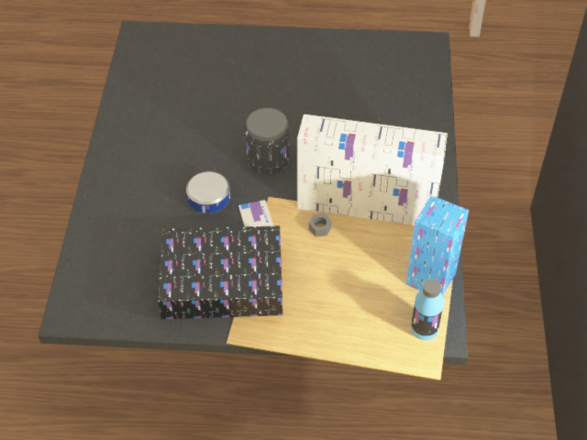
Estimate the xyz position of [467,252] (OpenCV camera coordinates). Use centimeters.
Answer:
(46.6, 8.7, 264.2)

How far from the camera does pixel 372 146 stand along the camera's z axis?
1759 mm

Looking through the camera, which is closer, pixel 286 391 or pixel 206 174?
pixel 206 174

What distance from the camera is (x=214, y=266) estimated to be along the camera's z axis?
5.811 ft

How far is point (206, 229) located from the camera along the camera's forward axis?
1825mm

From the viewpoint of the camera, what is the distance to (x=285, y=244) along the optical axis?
1.874 meters

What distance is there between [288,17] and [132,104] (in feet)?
4.146

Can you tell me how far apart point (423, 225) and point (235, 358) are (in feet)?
3.009

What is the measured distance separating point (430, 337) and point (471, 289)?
86.5 centimetres

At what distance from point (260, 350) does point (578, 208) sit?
0.864m

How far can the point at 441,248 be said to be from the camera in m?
1.685

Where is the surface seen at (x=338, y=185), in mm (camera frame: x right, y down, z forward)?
(85, -65, 1853)

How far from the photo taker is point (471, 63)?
311.7cm

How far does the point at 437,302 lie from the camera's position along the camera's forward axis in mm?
1661

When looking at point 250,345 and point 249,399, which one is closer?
point 250,345

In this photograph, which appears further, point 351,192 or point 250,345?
point 351,192

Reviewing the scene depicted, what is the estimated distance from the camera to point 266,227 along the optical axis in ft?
5.993
